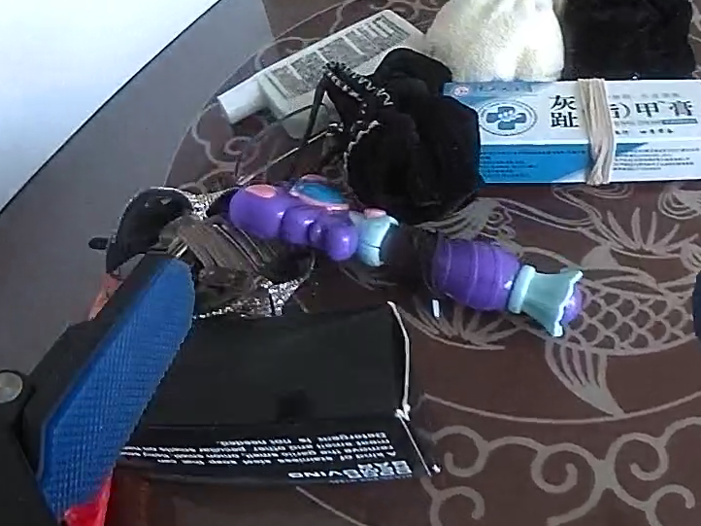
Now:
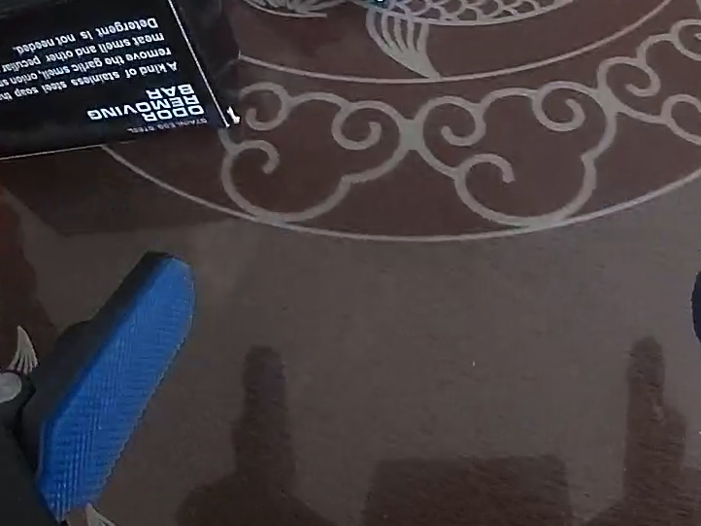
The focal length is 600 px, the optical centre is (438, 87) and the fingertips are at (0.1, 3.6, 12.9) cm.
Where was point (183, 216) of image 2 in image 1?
out of view
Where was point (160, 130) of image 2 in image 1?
[362, 482]
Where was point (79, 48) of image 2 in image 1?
[293, 445]
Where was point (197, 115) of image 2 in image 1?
[405, 475]
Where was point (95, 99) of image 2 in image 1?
[300, 468]
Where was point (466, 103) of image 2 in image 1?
[650, 438]
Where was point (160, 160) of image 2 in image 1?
[362, 504]
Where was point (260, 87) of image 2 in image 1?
[453, 430]
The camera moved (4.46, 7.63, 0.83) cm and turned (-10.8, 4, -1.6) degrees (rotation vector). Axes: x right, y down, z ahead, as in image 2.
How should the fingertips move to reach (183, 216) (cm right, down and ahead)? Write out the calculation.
Match in image 1: out of view, so can't triangulate
Depth by eye: about 15.2 cm
Right of the camera: about -7.0 cm
Down from the camera: about 3.5 cm
From the fingertips = (right, down, depth) - fingertips = (-7.0, 3.5, 15.2) - (0.1, 3.6, 12.9) = (-7.1, -0.1, 2.3) cm
Between the fingers? no
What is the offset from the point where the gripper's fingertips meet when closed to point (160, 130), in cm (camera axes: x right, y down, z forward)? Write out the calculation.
Match in image 1: (362, 482)
Lens distortion: too large to triangulate
Depth by eye: about 17.0 cm
Right of the camera: about -8.5 cm
Down from the camera: about 1.3 cm
From the fingertips = (right, down, depth) - fingertips = (-8.5, 1.3, 17.0) - (0.1, 3.6, 12.9) = (-8.6, -2.3, 4.1) cm
Between the fingers? no
